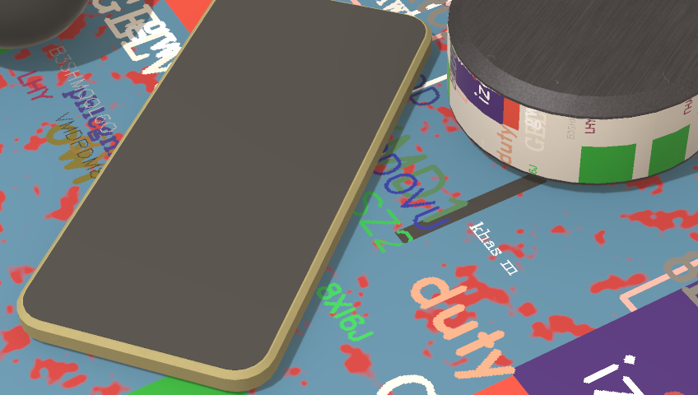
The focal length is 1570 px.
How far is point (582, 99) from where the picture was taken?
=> 0.437 meters.
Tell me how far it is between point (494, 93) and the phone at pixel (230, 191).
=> 0.081 meters.
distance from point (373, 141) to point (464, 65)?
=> 0.036 meters.
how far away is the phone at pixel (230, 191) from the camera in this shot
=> 0.454 meters.
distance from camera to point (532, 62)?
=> 0.448 meters.
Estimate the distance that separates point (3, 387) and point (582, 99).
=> 0.176 meters.
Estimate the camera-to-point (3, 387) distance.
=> 0.418 meters.
